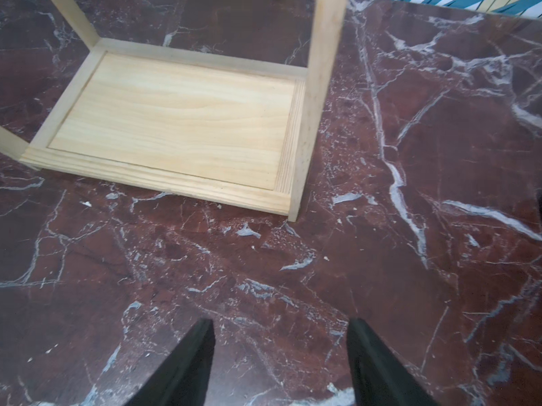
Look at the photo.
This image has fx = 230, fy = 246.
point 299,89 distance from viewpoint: 27.6 centimetres
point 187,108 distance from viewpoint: 27.5 centimetres
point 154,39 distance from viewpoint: 34.7 centimetres
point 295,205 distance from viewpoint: 19.9 centimetres
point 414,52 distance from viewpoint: 32.4 centimetres
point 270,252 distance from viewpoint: 23.5 centimetres
